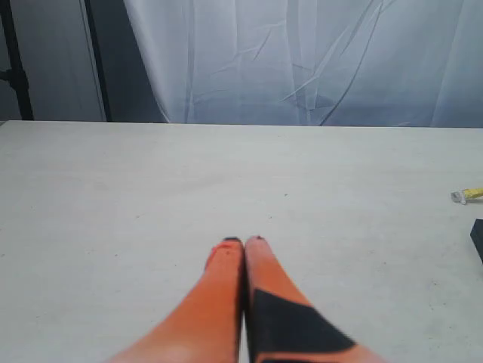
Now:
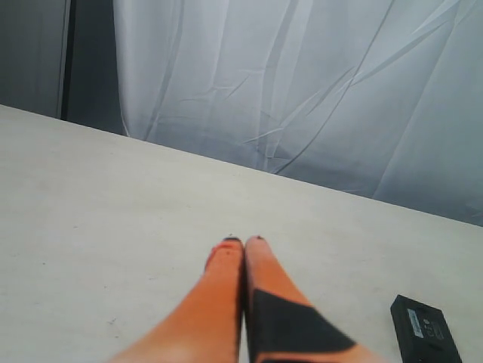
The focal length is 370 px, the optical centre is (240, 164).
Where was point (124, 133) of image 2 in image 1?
[164, 120]
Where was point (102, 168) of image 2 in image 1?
[150, 158]
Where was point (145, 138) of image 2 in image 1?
[185, 120]
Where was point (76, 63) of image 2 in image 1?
[105, 64]
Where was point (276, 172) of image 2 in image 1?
[321, 122]
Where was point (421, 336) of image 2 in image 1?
out of view
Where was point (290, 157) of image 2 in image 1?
[332, 104]
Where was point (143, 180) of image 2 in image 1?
[191, 160]
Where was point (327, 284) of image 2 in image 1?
[396, 223]
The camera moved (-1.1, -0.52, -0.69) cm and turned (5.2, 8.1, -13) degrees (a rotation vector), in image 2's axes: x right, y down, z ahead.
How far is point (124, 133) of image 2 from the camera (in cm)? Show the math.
Match in image 1: (164, 120)
Lens distortion: small
Without the rotation = (164, 120) rotated by (-5.2, -8.1, 13) degrees = (117, 130)
Shift in x = 117 - 124 = -7 px, too small to triangulate
Estimated depth ≈ 75.3 cm
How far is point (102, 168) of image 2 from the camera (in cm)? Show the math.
Match in image 1: (150, 158)
Lens distortion: small
Without the rotation = (150, 158) rotated by (-5.2, -8.1, 13) degrees = (93, 165)
Shift in x = 93 - 102 = -9 px, too small to triangulate
Estimated depth ≈ 55.1 cm
